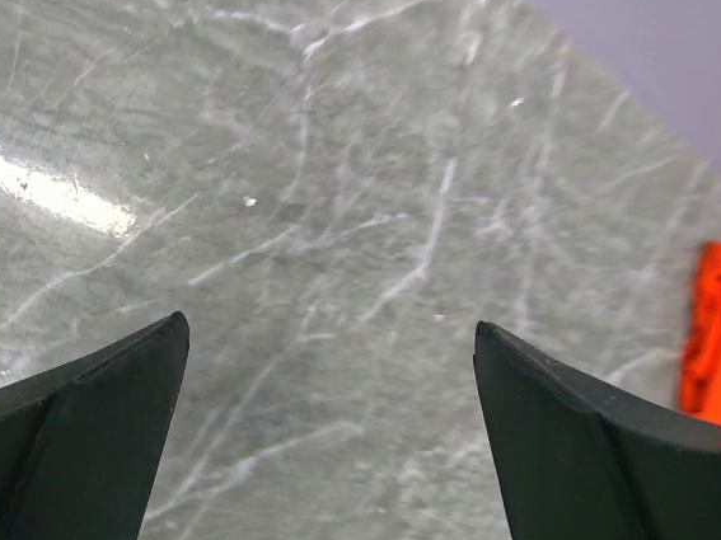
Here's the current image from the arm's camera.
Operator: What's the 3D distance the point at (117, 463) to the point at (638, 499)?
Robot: 9.8 cm
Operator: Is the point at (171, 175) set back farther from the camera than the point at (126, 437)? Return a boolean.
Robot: true
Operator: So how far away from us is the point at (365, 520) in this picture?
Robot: 37.9 cm
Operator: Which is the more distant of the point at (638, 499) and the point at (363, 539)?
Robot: the point at (363, 539)
